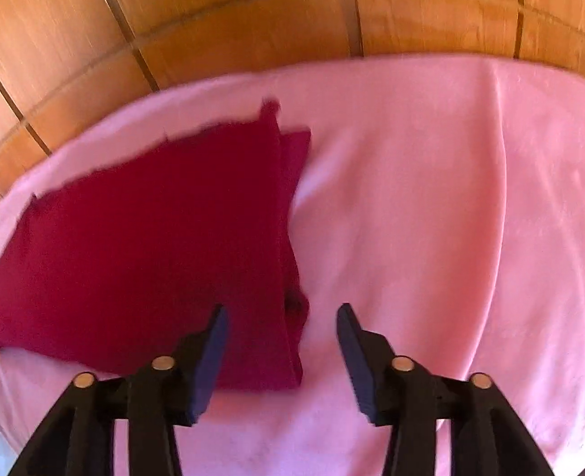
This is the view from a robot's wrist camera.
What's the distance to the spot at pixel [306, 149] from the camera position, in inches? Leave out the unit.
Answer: 9.3
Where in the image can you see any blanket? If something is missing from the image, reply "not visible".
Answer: [462, 220]
